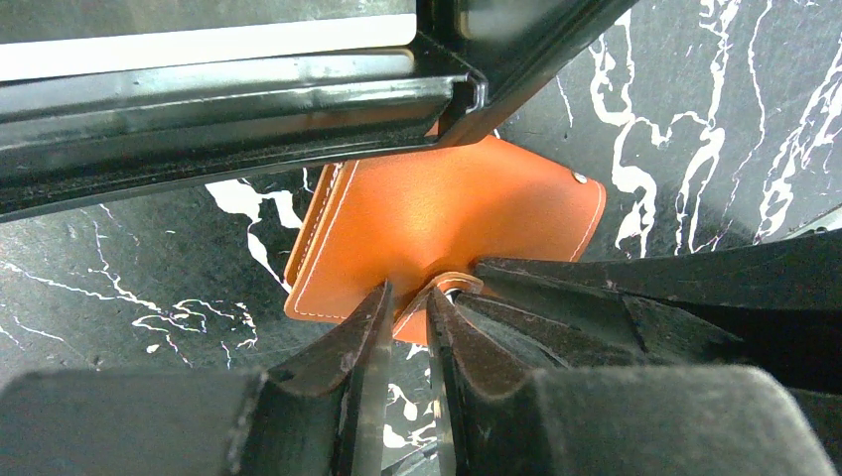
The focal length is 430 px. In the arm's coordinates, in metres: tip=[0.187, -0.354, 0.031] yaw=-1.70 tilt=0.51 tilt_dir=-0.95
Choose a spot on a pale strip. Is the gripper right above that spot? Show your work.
Pale strip: at (200, 49)
Going straight down, the gripper lands at: (404, 290)
Error right in the picture ≈ -0.047 m
Error up in the picture ≈ 0.082 m
Picture right, in the arm's axes = (cos(yaw), sin(yaw)) = (cos(-1.70), sin(-1.70)) = (-0.129, -0.992)
Picture up, in the arm's axes = (-sin(yaw), cos(yaw)) = (0.992, -0.129)
Move = error right × picture right + error up × picture up = -0.047 × (-0.129, -0.992) + 0.082 × (0.992, -0.129) = (0.087, 0.036) m
Target = tip + move = (0.187, -0.354) + (0.087, 0.036) = (0.274, -0.318) m
Distance to move = √(0.087² + 0.036²) = 0.094 m
Lined up (within 0.02 m)? 0.094 ≥ 0.02, so no
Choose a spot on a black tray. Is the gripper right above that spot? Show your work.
Black tray: at (249, 95)
Going straight down, the gripper lands at: (404, 290)
Error right in the picture ≈ -0.040 m
Error up in the picture ≈ 0.075 m
Picture right, in the arm's axes = (cos(yaw), sin(yaw)) = (cos(-1.70), sin(-1.70)) = (-0.129, -0.992)
Picture up, in the arm's axes = (-sin(yaw), cos(yaw)) = (0.992, -0.129)
Move = error right × picture right + error up × picture up = -0.040 × (-0.129, -0.992) + 0.075 × (0.992, -0.129) = (0.080, 0.030) m
Target = tip + move = (0.187, -0.354) + (0.080, 0.030) = (0.267, -0.324) m
Distance to move = √(0.080² + 0.030²) = 0.085 m
Lined up (within 0.02 m)? 0.085 ≥ 0.02, so no
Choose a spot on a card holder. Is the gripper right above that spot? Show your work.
Card holder: at (446, 212)
Going straight down, the gripper lands at: (404, 290)
Error right in the picture ≈ 0.015 m
Error up in the picture ≈ 0.028 m
Picture right, in the arm's axes = (cos(yaw), sin(yaw)) = (cos(-1.70), sin(-1.70)) = (-0.129, -0.992)
Picture up, in the arm's axes = (-sin(yaw), cos(yaw)) = (0.992, -0.129)
Move = error right × picture right + error up × picture up = 0.015 × (-0.129, -0.992) + 0.028 × (0.992, -0.129) = (0.026, -0.018) m
Target = tip + move = (0.187, -0.354) + (0.026, -0.018) = (0.213, -0.372) m
Distance to move = √(0.026² + (-0.018)²) = 0.032 m
Lined up (within 0.02 m)? 0.032 ≥ 0.02, so no
